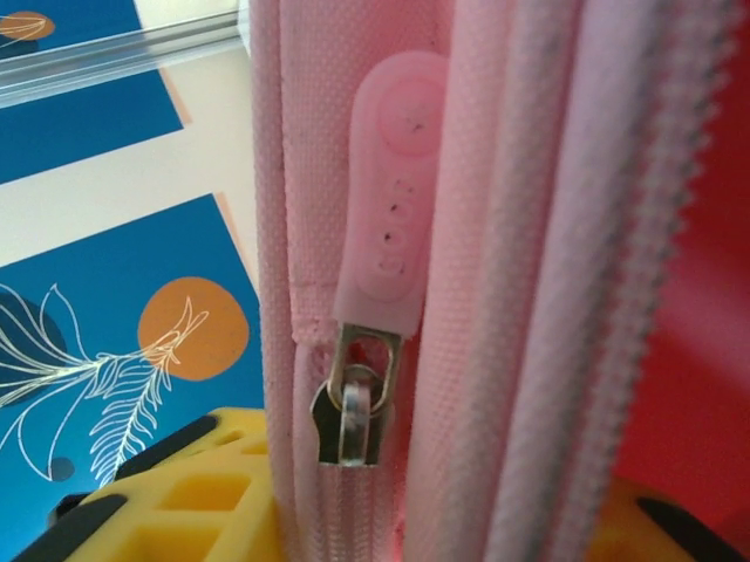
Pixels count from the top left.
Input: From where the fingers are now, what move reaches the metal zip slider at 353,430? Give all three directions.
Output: 0.004 m left, 0.028 m up and 0.024 m back.
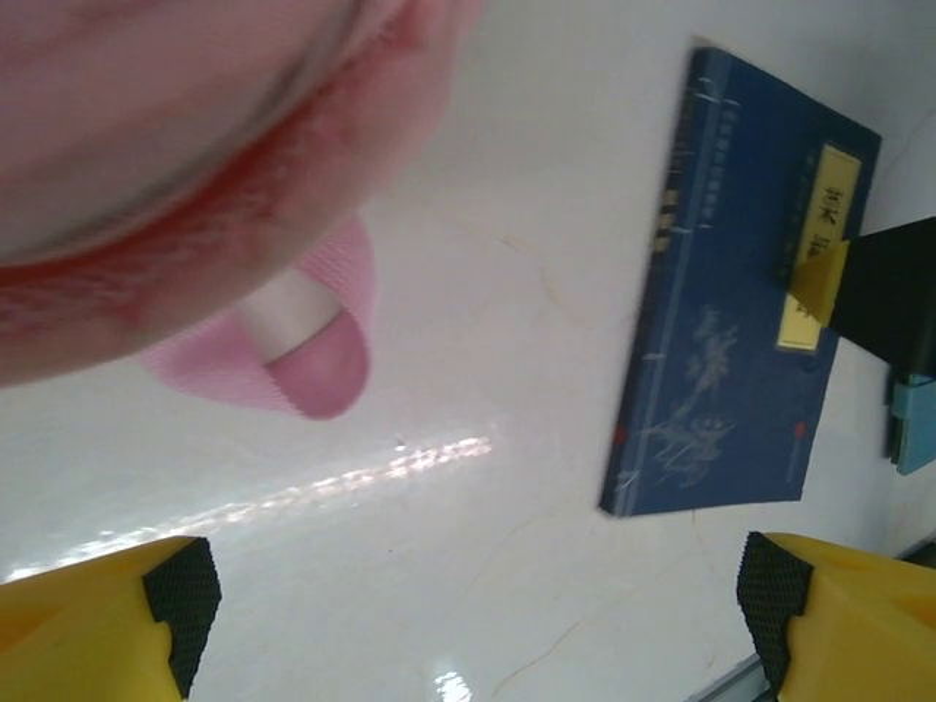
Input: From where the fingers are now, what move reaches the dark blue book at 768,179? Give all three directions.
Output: 0.123 m right, 0.033 m up and 0.179 m forward.
